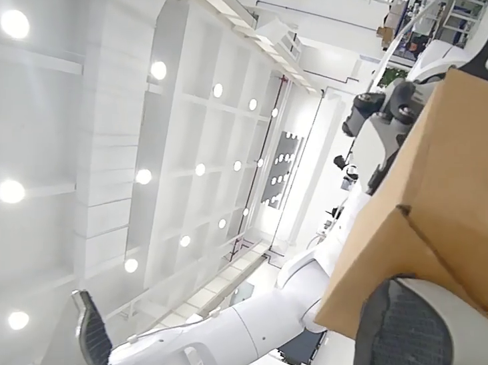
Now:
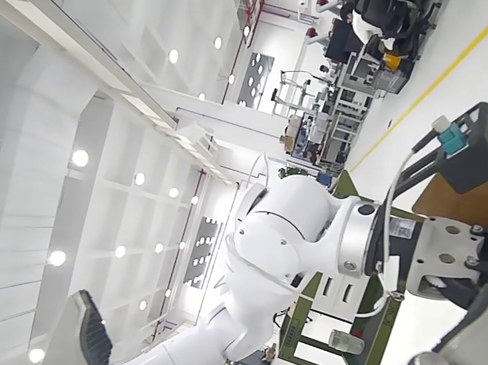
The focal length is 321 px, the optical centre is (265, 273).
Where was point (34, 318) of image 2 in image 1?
[127, 233]
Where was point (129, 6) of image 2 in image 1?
out of view
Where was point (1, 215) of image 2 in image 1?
[91, 134]
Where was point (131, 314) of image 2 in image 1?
[212, 232]
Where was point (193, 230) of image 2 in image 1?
[272, 147]
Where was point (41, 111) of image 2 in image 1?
[117, 18]
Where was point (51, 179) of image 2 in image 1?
[133, 95]
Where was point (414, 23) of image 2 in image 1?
out of view
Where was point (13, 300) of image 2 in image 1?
[109, 216]
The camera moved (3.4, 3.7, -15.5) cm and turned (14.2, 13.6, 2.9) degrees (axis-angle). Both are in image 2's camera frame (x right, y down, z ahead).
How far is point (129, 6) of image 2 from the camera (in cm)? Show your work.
Match in image 1: out of view, so can't triangulate
Depth ≈ 406.9 cm
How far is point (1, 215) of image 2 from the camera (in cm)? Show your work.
Match in image 1: (91, 134)
Lens distortion: too large to triangulate
Depth ≈ 356.4 cm
